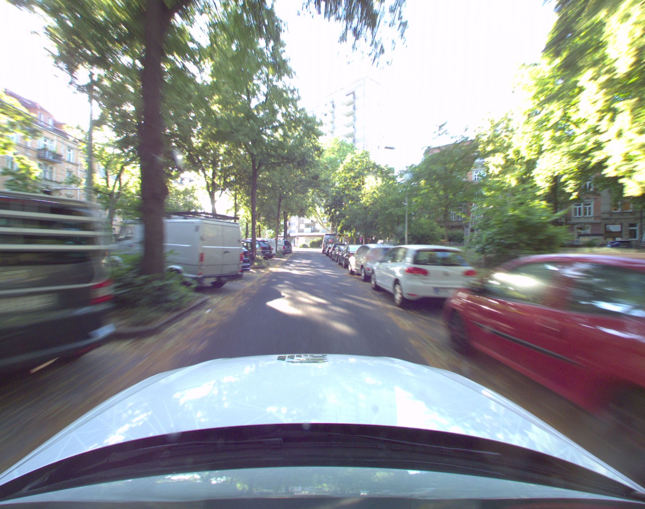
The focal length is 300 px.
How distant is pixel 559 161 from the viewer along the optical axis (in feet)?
70.3

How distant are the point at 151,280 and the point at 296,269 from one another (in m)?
10.5

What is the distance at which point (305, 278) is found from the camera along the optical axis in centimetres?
1254

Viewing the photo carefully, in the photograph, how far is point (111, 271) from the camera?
10.7ft

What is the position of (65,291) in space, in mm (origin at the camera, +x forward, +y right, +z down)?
(2929, -2652, 379)

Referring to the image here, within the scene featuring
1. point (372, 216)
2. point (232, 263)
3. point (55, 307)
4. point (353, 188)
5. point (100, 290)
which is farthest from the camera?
point (353, 188)

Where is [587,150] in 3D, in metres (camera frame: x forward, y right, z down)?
(20.14, 16.37, -6.47)

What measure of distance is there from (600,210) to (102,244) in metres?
62.9

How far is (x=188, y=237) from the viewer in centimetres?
816

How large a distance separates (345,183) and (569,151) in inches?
815

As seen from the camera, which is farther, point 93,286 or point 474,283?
point 474,283

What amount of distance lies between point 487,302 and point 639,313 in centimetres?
160

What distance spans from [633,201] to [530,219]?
19.4 metres

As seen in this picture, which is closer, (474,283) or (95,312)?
(95,312)

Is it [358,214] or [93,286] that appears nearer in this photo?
[93,286]

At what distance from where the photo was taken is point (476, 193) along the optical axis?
13.4 metres

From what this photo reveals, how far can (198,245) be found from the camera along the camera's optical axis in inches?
314

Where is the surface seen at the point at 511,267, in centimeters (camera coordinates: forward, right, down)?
(369, 212, 14)

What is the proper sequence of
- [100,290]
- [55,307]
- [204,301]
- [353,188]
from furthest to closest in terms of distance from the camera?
1. [353,188]
2. [204,301]
3. [100,290]
4. [55,307]

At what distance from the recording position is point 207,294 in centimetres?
819

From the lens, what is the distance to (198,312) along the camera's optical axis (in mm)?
6326

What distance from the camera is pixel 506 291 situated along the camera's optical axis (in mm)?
3645

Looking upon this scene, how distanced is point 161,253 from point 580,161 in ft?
81.7
